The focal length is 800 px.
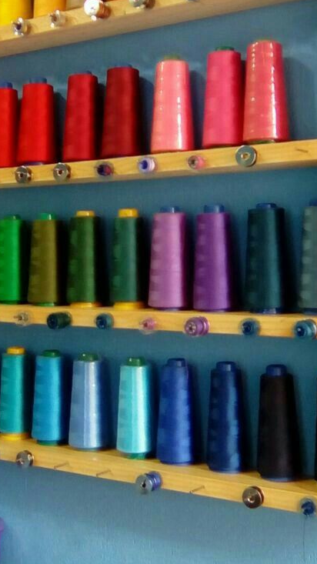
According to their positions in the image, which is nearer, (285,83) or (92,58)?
(285,83)

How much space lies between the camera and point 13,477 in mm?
1497

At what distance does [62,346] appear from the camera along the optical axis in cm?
141

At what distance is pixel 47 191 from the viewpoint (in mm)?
1422

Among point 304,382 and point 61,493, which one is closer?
point 304,382

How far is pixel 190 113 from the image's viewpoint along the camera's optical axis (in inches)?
46.8

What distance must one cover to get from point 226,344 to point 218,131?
0.33 metres

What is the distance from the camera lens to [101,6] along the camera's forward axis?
3.89ft

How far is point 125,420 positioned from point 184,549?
24cm

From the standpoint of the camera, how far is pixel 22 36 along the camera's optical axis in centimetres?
129

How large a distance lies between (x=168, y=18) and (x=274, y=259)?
0.42 m

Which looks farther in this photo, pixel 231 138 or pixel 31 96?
pixel 31 96

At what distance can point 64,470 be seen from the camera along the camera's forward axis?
1.29 m

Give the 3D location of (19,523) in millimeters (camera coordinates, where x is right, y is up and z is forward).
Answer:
(-254, -441, 1491)

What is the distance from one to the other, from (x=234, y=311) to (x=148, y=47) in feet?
1.52

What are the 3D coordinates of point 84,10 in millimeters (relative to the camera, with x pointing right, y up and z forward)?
(-116, 423, 1216)

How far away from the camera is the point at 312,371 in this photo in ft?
3.80

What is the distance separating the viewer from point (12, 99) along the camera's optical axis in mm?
1367

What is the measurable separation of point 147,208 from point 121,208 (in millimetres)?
48

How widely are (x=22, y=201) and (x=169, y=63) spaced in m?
0.43

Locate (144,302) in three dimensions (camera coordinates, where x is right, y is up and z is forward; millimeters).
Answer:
(-22, -32, 1256)
